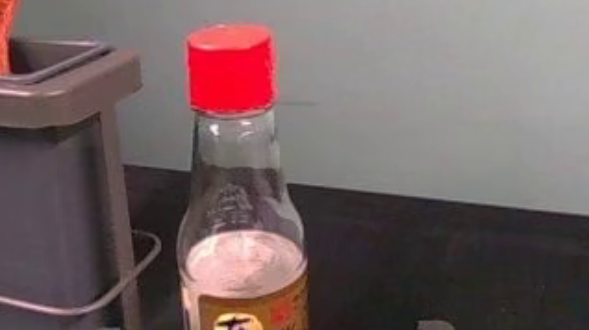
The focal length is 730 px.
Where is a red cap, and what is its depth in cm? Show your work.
Location: (230, 58)
Edges: (187, 68), (273, 68)
Size in the image = 273 - 187 = 86 px
True size ≈ 2.8 cm
Distance = focal length × true size / size in the image = 730 × 2.8 / 86 = 23.8 cm
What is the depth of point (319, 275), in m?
0.412
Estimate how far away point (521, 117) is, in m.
0.752
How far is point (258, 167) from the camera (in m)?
0.246
